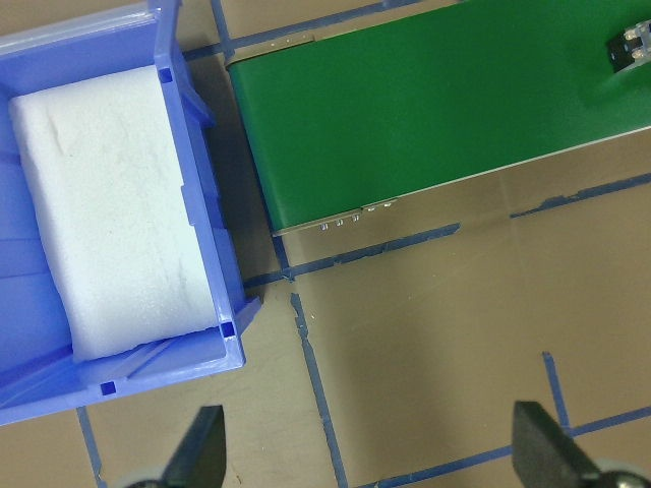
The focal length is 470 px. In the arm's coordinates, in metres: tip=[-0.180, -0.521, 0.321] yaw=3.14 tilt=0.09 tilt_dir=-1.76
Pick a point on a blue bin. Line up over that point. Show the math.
Blue bin: pixel (42, 381)
Spot straight below the gripper: (335, 296)
Offset right in the image ≈ -0.253 m
Offset up in the image ≈ -0.059 m
Image right, in the arm's axes = (cos(yaw), sin(yaw)) = (cos(3.14), sin(3.14)) = (-1.000, 0.002)
Image up, in the arm's axes = (-sin(yaw), cos(yaw)) = (-0.002, -1.000)
Move = offset right × image right + offset up × image up = -0.253 × (-1.000, 0.002) + (-0.059) × (-0.002, -1.000) = (0.253, 0.058) m
New position = tip + move = (-0.180, -0.521) + (0.253, 0.058) = (0.073, -0.463) m
Length of the move = √(0.253² + 0.058²) = 0.260 m
Lined up already (within 0.02 m)? 0.260 ≥ 0.02, so no
